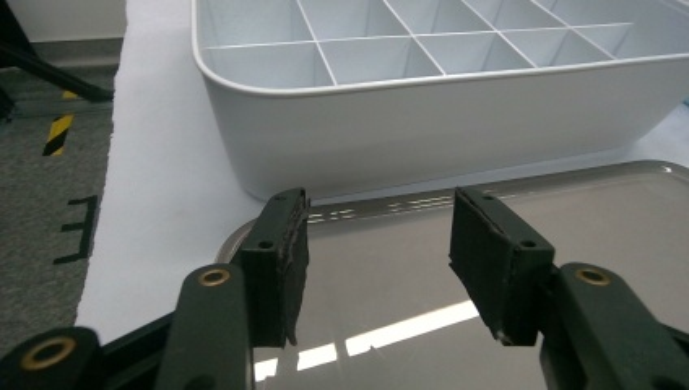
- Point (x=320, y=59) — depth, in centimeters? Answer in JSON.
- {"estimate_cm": 19.5}
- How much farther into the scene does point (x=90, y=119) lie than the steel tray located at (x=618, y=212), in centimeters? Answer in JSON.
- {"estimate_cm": 91.8}
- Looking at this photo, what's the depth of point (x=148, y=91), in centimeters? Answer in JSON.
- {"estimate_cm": 25.4}
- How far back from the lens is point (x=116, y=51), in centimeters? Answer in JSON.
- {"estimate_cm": 132.3}
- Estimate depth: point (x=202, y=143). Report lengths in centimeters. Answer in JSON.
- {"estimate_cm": 22.3}
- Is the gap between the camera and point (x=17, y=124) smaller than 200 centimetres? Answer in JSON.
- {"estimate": true}
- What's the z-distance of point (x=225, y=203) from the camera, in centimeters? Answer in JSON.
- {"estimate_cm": 19.4}
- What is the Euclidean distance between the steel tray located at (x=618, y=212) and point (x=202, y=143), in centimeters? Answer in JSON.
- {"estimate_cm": 26.1}
